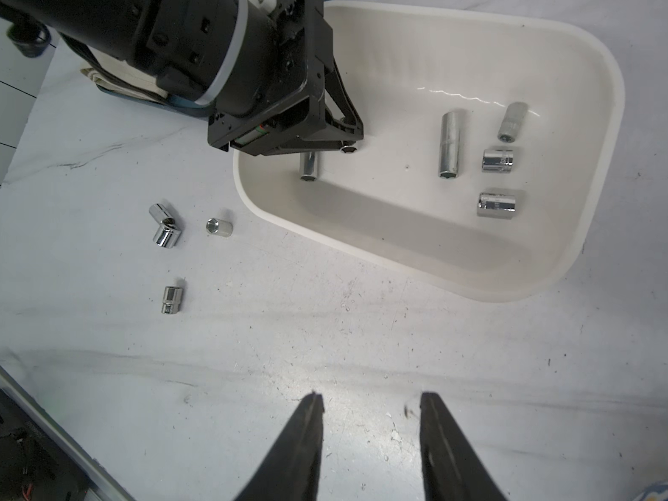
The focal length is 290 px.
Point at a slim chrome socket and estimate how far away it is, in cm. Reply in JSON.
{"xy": [451, 120], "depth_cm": 23.8}
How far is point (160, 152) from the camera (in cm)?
34.0
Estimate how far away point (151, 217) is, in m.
0.33
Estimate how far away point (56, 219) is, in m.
0.38
